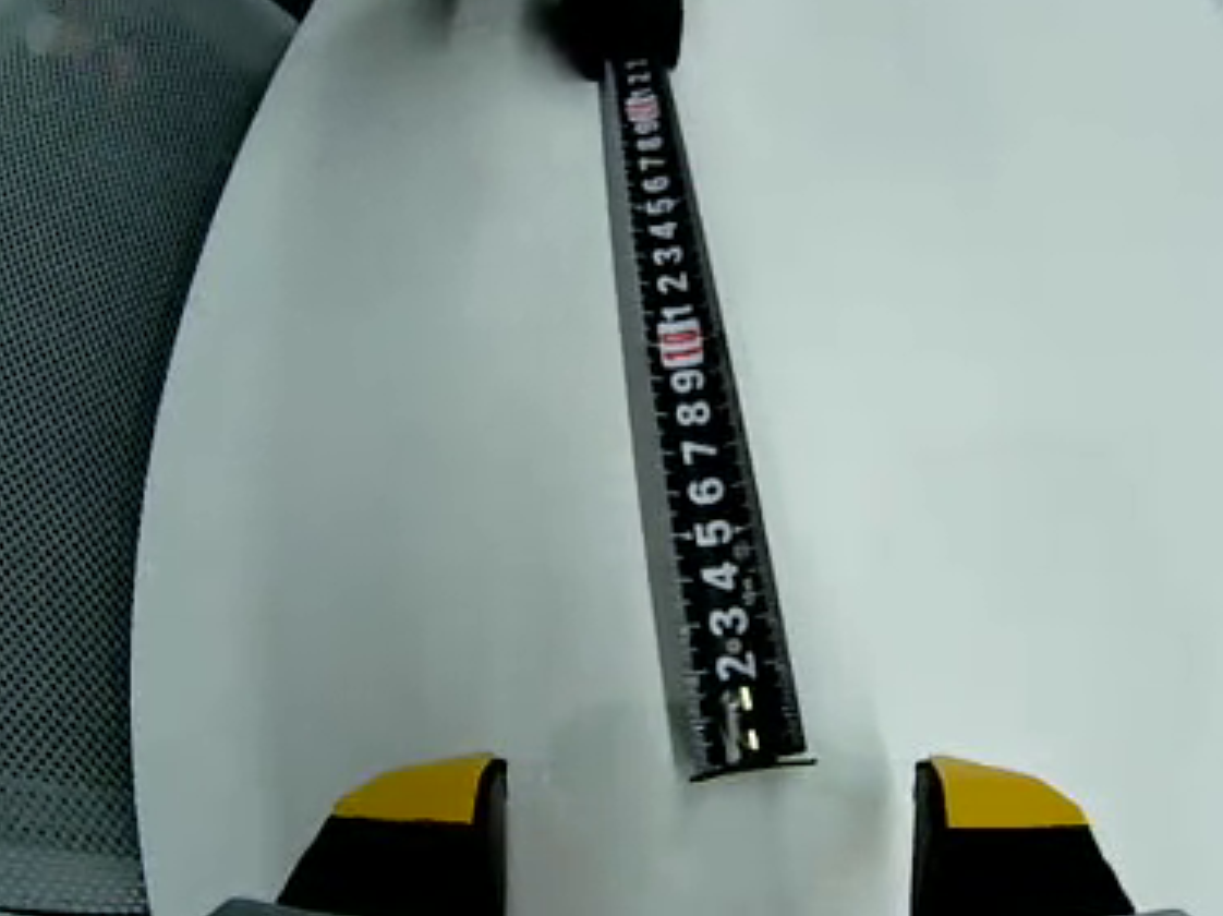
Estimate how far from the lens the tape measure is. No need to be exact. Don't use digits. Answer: Fifteen centimetres
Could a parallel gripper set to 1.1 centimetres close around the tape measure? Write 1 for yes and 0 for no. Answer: 0
